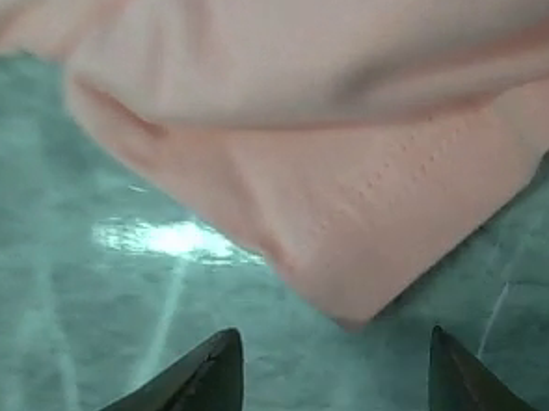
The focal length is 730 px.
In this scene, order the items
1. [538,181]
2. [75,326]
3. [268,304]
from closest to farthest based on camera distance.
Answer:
[538,181] < [268,304] < [75,326]

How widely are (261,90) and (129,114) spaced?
0.124 ft

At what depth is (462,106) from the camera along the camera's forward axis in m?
0.146

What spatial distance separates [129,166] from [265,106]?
0.041 meters

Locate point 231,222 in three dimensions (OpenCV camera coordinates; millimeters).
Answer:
(-9, 4, 170)

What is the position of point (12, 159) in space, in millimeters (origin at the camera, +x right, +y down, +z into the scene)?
(-67, -12, 200)

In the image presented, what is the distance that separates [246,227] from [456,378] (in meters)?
0.072

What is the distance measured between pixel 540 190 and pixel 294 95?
2.15 inches

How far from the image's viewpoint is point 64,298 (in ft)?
0.665

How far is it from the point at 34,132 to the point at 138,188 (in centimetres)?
3.2

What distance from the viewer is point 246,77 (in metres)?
0.150

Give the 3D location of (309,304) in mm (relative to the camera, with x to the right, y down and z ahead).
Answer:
(9, 24, 175)

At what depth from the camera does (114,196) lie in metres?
0.190

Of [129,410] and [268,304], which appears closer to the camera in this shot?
[129,410]

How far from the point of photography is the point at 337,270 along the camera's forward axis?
16.4 cm

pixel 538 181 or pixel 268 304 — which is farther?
pixel 268 304

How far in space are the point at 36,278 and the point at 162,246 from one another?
0.136 feet

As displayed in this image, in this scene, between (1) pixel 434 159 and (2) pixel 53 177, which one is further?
(2) pixel 53 177

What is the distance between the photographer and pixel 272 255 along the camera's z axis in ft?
0.549

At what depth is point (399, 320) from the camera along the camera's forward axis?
167mm

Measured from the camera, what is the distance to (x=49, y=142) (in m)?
0.194

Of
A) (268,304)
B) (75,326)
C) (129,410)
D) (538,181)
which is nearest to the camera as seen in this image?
(129,410)

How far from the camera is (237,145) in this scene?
0.170 meters
